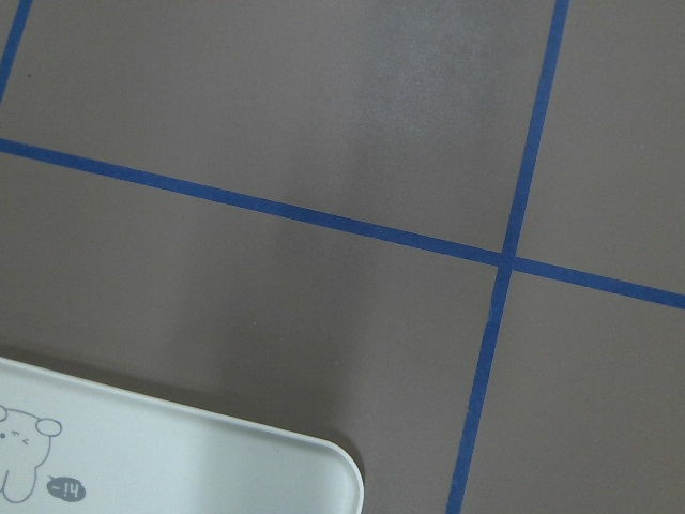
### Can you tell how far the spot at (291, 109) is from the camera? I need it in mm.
About 364 millimetres.

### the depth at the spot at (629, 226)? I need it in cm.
About 34.8 centimetres.

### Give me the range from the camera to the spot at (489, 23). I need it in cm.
About 36.3 centimetres.

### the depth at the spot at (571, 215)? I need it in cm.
About 35.0 centimetres.

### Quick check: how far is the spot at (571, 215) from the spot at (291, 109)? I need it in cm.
About 21.5 centimetres.

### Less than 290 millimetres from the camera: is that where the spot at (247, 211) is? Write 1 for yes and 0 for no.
0

